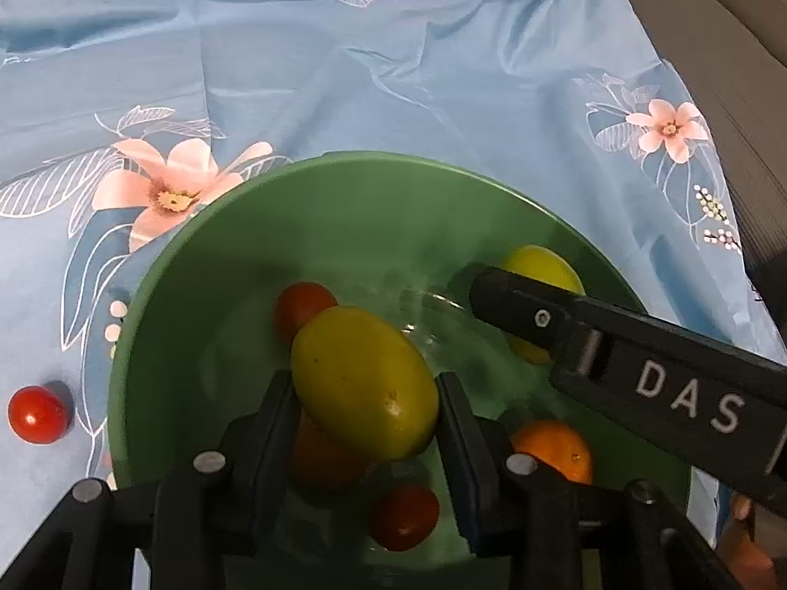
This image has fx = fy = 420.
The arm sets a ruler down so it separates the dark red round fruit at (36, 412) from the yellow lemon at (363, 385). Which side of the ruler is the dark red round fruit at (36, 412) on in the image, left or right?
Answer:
left
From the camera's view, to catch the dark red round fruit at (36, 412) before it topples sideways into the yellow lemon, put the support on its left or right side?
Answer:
right
